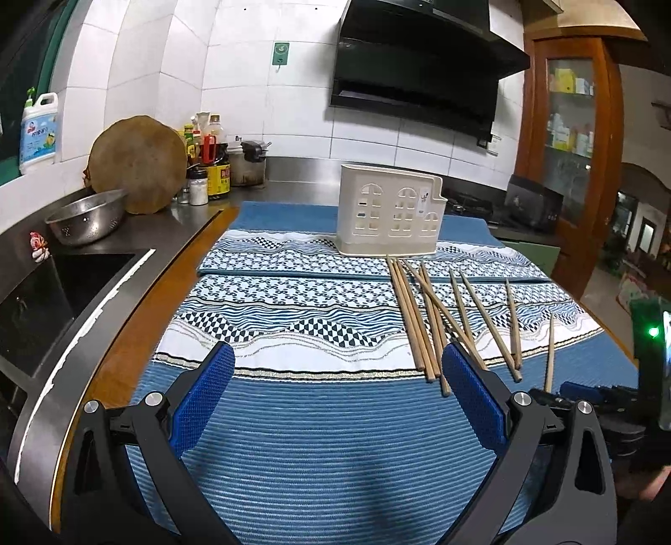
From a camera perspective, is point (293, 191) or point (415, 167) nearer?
point (293, 191)

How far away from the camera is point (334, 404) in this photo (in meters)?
0.186

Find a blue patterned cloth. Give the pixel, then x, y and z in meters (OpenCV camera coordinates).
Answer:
(315,419), at (-0.017, 0.112, 0.172)

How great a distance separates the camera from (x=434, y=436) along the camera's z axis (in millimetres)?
161

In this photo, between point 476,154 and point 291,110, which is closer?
point 291,110

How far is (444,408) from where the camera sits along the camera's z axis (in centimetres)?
18.6

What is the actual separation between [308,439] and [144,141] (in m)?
0.795

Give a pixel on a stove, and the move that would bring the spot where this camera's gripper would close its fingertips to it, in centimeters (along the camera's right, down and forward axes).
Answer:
(470, 201), offset (61.3, -35.7, 92.9)

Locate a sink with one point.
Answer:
(63, 289)

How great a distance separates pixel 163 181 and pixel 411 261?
682 millimetres

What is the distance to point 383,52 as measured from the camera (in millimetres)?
848

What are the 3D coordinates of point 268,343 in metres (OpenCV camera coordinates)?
(-0.067, 0.070, 0.237)

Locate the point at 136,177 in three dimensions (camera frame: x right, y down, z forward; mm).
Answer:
(-589, -272, 547)

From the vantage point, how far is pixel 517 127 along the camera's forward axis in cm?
114.8

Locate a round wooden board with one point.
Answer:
[139, 164]

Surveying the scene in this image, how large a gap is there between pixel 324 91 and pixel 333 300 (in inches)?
43.55

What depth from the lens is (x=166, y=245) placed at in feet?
1.439

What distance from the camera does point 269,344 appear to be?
0.235 m

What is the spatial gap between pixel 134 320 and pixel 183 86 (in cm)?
98.8

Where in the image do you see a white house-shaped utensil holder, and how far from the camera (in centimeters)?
(388,212), 39.9 centimeters

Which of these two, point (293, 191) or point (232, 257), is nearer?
point (232, 257)

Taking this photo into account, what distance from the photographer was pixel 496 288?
380 mm

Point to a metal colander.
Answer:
(86,222)
